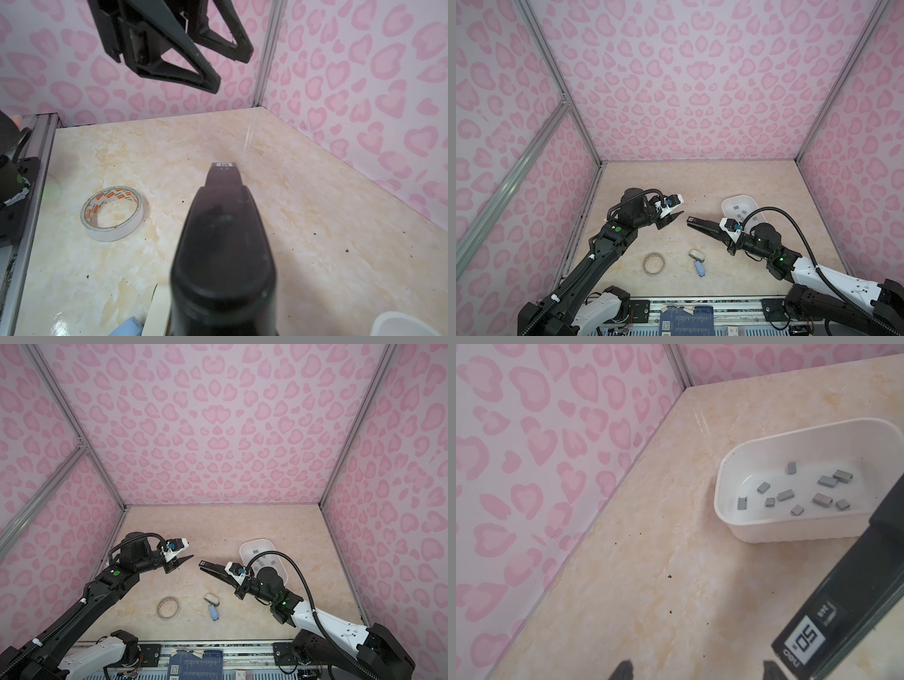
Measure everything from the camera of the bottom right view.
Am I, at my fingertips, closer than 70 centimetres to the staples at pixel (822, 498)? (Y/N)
Y
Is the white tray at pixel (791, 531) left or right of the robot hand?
right
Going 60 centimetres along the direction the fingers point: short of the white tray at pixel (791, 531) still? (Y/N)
N
